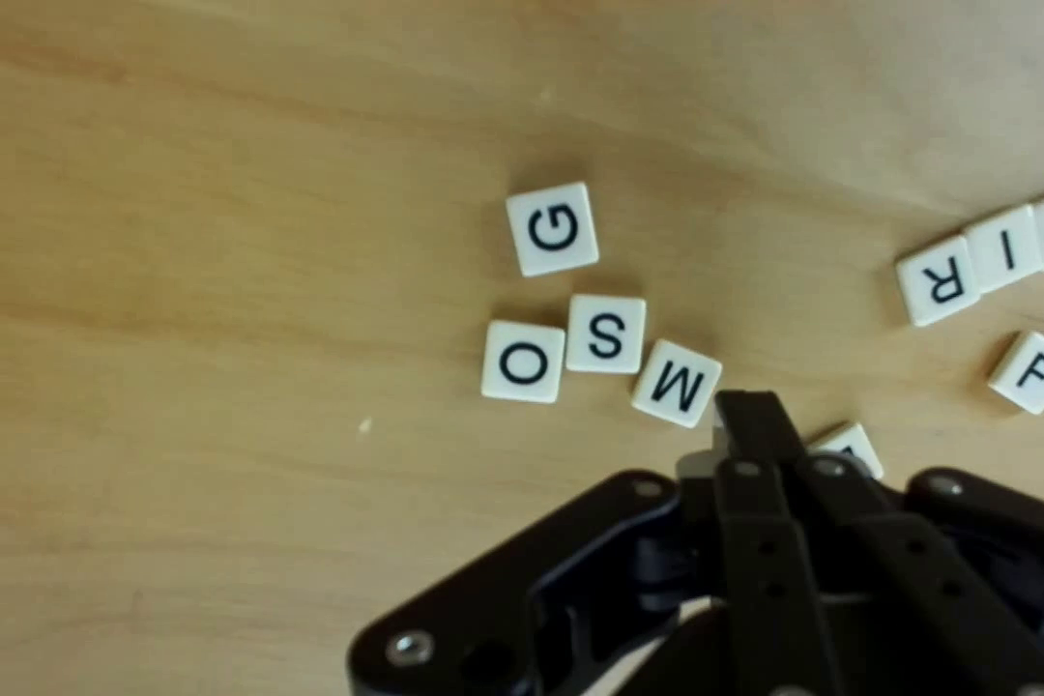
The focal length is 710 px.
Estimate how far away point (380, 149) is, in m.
0.158
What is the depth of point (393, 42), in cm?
15.2
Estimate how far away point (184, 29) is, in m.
0.145
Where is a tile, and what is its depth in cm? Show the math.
Pixel: (547, 214)
Endpoints: (544, 190), (561, 270)
Apparent span = √((561 - 544)² + (270 - 190)²) = 82 px
Actual span ≈ 1.9 cm
Depth = focal length × actual span / apparent span = 710 × 1.9 / 82 = 16.5 cm
